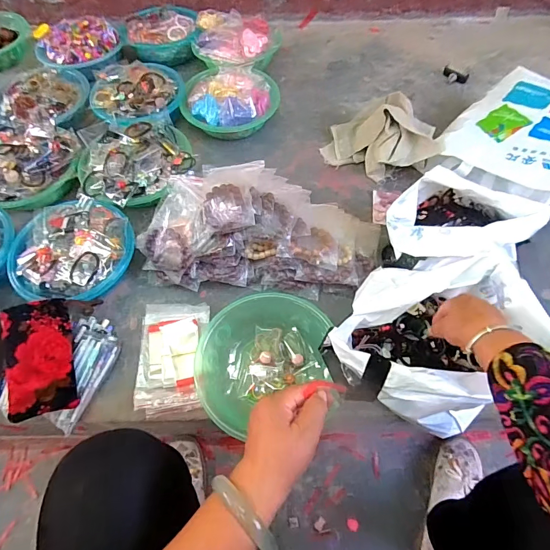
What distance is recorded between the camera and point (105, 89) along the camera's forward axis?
2.938 feet

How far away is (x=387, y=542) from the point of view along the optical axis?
0.697 meters

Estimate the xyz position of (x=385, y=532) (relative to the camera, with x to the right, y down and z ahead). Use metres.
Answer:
(0.208, 0.487, 0.703)

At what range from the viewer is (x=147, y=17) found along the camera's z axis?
104.6 centimetres

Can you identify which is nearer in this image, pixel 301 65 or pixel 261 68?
pixel 261 68

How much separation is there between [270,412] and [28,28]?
1380 mm

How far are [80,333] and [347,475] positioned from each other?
56.8cm

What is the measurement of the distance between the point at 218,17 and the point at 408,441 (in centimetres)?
116.7

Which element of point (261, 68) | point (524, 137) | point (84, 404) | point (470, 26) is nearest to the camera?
point (84, 404)

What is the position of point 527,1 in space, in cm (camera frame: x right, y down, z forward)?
(80.4, -87.2, 118.7)

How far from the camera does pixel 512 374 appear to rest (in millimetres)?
359

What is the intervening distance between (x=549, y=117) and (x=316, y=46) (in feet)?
2.251

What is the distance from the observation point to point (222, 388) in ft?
2.050

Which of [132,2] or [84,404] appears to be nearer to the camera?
[84,404]

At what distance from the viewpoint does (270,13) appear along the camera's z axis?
3.792ft

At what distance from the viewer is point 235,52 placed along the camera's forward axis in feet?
3.147

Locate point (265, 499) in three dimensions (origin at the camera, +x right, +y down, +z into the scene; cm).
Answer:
(-0.8, 18.4, 30.5)

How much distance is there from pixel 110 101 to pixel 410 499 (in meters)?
1.076

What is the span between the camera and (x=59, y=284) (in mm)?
654

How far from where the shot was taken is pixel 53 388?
57.3 centimetres

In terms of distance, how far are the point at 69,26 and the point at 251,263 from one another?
0.894 m

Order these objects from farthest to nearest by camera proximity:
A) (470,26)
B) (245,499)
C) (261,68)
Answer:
1. (470,26)
2. (261,68)
3. (245,499)

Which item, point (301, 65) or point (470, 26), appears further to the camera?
point (470, 26)
